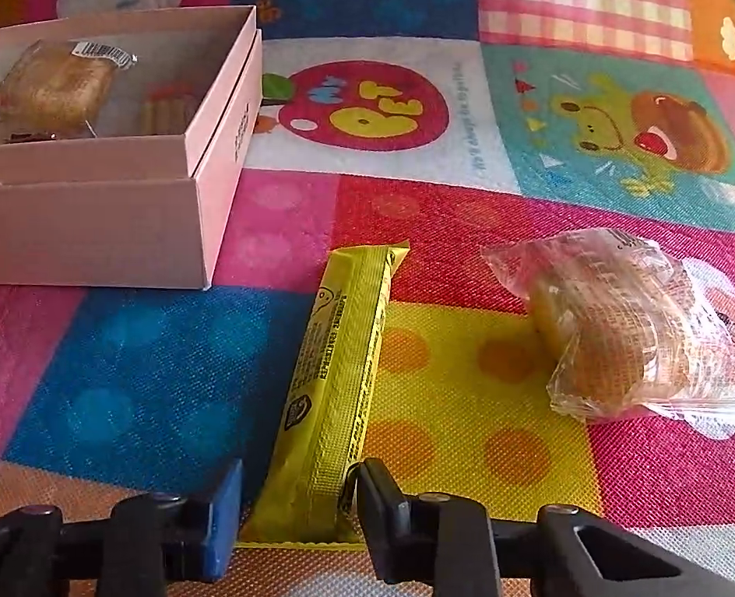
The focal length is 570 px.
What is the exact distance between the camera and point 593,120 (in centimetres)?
38.2

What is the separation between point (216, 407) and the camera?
0.188 m

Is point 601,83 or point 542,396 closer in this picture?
point 542,396

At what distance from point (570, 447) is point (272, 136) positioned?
243mm

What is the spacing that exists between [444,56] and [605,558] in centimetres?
41.1

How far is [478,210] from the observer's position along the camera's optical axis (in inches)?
11.50

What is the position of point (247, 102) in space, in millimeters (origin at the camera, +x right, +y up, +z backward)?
(-62, 106, -297)

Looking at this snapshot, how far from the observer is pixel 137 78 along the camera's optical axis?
34.5 cm

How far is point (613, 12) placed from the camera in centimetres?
41.8

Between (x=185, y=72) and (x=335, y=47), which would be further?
(x=335, y=47)

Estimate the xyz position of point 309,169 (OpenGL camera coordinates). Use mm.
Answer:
(-30, 70, -308)

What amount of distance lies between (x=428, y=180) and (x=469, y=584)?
0.859 feet

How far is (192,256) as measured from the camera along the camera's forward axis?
0.217 m

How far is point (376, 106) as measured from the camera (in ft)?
1.245

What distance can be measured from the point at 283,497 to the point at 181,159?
0.120 m

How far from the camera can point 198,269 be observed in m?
0.221

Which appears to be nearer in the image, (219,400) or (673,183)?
(219,400)

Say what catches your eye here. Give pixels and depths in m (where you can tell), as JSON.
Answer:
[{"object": "yellow bar", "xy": [339, 384]}, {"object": "mat", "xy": [135, 368], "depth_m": 0.197}, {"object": "bagged bun", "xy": [622, 325], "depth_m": 0.177}, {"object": "box", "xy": [34, 220], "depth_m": 0.201}]
